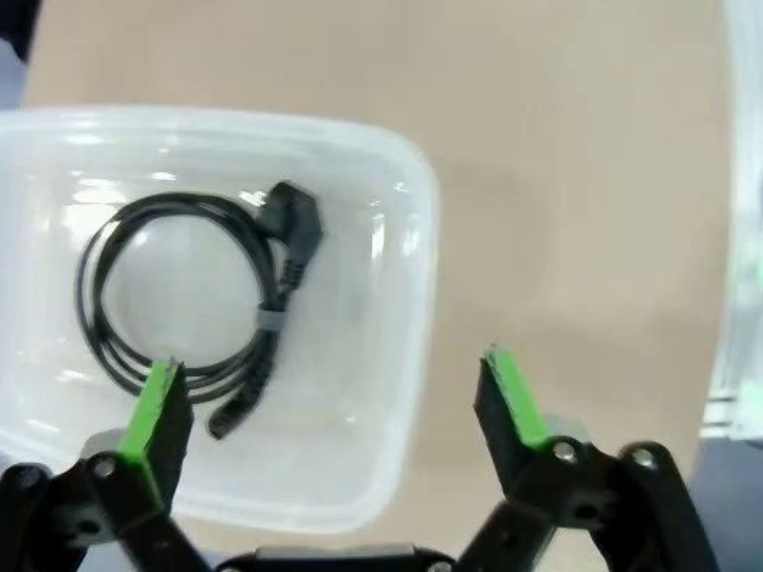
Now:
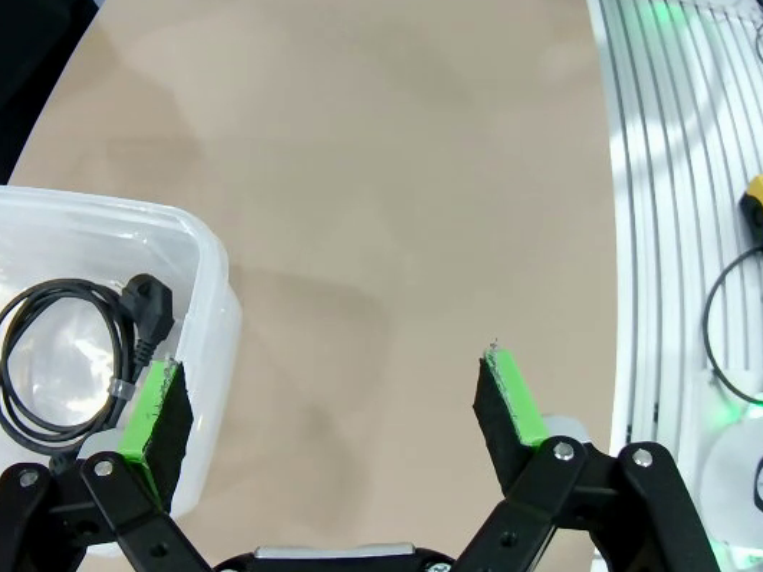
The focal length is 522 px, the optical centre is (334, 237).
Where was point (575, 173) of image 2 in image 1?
[700, 54]
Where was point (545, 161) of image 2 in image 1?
[675, 39]
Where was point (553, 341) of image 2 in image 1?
[688, 225]
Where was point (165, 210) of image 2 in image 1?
[358, 130]
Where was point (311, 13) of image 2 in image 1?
out of view
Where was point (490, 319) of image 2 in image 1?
[638, 204]
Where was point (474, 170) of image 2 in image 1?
[613, 43]
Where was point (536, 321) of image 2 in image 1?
[675, 206]
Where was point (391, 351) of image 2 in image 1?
[552, 239]
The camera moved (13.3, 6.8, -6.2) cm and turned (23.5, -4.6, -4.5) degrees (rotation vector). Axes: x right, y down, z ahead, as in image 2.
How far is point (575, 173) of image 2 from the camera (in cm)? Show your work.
In image 1: (700, 54)
Lens distortion: too large to triangulate
Estimated depth ≈ 39.9 cm
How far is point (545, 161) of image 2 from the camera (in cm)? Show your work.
In image 1: (675, 39)
Lens distortion: too large to triangulate
Estimated depth ≈ 40.8 cm
